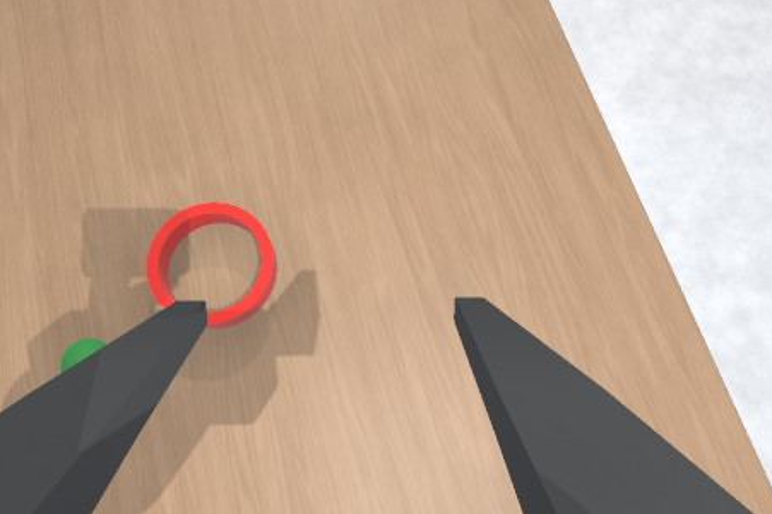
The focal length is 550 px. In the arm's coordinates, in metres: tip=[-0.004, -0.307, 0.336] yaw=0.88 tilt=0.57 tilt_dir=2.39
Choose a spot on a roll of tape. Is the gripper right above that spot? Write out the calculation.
Roll of tape: pixel (187, 227)
Where the gripper would land: (340, 372)
Gap right in the image ≈ -0.117 m
Gap up in the image ≈ 0.109 m
Image right, in the arm's axes = (cos(yaw), sin(yaw)) = (cos(0.88), sin(0.88)) = (0.637, 0.771)
Image up, in the arm's axes = (-sin(yaw), cos(yaw)) = (-0.771, 0.637)
Move = gap right · image right + gap up · image up = -0.117 · (0.637, 0.771) + 0.109 · (-0.771, 0.637) = (-0.159, -0.021) m
Target = tip + move = (-0.004, -0.307) + (-0.159, -0.021) = (-0.163, -0.328) m
Length of the move = √((-0.159)² + (-0.021)²) = 0.160 m
Lined up (within 0.02 m)? 0.160 ≥ 0.02, so no
